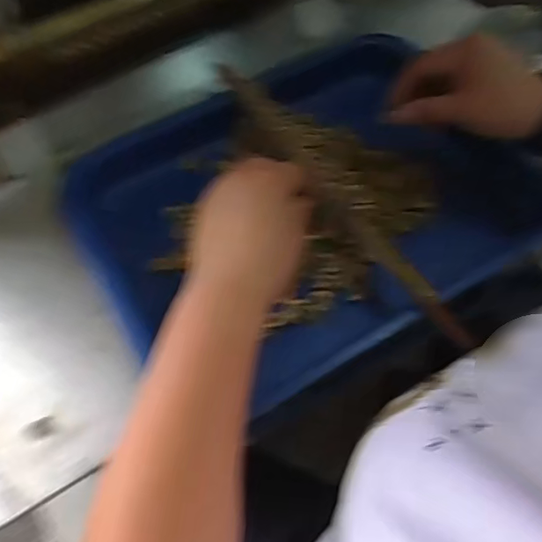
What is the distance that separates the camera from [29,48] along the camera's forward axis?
0.468 meters

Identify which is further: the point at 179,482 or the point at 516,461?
the point at 179,482

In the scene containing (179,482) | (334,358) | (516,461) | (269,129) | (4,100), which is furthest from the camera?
(4,100)

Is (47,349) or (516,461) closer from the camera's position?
(516,461)

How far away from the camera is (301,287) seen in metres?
0.442

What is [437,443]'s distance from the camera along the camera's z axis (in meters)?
0.240

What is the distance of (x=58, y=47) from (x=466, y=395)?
1.435 ft

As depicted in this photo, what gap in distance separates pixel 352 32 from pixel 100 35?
29.9 cm

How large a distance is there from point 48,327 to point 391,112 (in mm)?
336

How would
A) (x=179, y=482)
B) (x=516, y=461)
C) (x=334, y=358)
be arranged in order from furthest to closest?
(x=334, y=358)
(x=179, y=482)
(x=516, y=461)

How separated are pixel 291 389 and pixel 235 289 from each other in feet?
0.318

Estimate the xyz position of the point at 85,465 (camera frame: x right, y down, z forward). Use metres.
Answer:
(-0.137, 0.144, 0.394)

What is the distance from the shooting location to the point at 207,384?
29.8cm

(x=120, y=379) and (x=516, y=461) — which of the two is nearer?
(x=516, y=461)

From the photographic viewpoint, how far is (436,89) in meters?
0.409

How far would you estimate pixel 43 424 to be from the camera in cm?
40.3

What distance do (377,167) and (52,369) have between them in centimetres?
33.5

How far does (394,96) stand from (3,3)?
1.052 feet

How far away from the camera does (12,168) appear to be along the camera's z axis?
0.551 meters

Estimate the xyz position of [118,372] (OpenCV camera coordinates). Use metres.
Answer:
(-0.123, 0.082, 0.427)

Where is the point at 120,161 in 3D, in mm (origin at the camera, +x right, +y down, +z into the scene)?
(-148, -108, 520)

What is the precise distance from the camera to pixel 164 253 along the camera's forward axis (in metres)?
0.473

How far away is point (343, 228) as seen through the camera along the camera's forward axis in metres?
0.450
